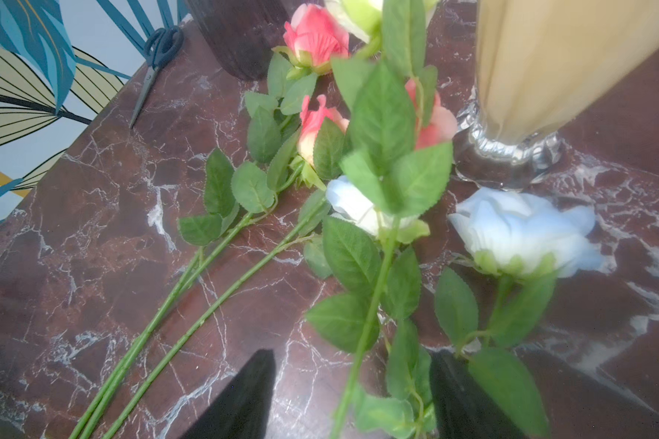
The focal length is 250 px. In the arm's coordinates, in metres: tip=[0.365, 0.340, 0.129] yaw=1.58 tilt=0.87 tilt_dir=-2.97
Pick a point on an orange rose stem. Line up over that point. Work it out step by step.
Orange rose stem: pixel (340, 415)
Spot straight below the gripper: (374, 347)
Gap right in the picture ≈ -0.028 m
Gap up in the picture ≈ -0.044 m
Picture right, in the arm's axes = (cos(yaw), sin(yaw)) = (cos(1.58), sin(1.58)) = (-0.009, 1.000)
Picture up, in the arm's axes = (-sin(yaw), cos(yaw)) = (-1.000, -0.009)
Move = gap right * picture right + gap up * picture up = -0.028 * (-0.009, 1.000) + (-0.044) * (-1.000, -0.009) = (0.044, -0.028) m
New position = tip + move = (0.365, 0.340) + (0.044, -0.028) = (0.409, 0.312) m
Length of the move = sqrt(0.044^2 + (-0.028)^2) = 0.052 m
Lined up to begin with (within 0.02 m)? 0.052 >= 0.02, so no
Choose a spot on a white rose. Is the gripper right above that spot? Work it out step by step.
White rose: pixel (511, 225)
Spot straight below the gripper: (374, 347)
Gap right in the picture ≈ 0.091 m
Gap up in the picture ≈ 0.067 m
Picture right, in the arm's axes = (cos(yaw), sin(yaw)) = (cos(1.58), sin(1.58)) = (-0.009, 1.000)
Picture up, in the arm's axes = (-sin(yaw), cos(yaw)) = (-1.000, -0.009)
Move = gap right * picture right + gap up * picture up = 0.091 * (-0.009, 1.000) + 0.067 * (-1.000, -0.009) = (-0.068, 0.090) m
New position = tip + move = (0.365, 0.340) + (-0.068, 0.090) = (0.297, 0.430) m
Length of the move = sqrt((-0.068)^2 + 0.090^2) = 0.113 m
Lined up (within 0.02 m)? 0.113 >= 0.02, so no
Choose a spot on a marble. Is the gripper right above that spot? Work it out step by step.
Marble: pixel (617, 353)
Spot straight below the gripper: (374, 347)
Gap right in the picture ≈ 0.161 m
Gap up in the picture ≈ -0.002 m
Picture right, in the arm's axes = (cos(yaw), sin(yaw)) = (cos(1.58), sin(1.58)) = (-0.009, 1.000)
Picture up, in the arm's axes = (-sin(yaw), cos(yaw)) = (-1.000, -0.009)
Move = gap right * picture right + gap up * picture up = 0.161 * (-0.009, 1.000) + (-0.002) * (-1.000, -0.009) = (0.001, 0.161) m
New position = tip + move = (0.365, 0.340) + (0.001, 0.161) = (0.366, 0.501) m
Length of the move = sqrt(0.001^2 + 0.161^2) = 0.161 m
Lined up (within 0.02 m)? 0.161 >= 0.02, so no
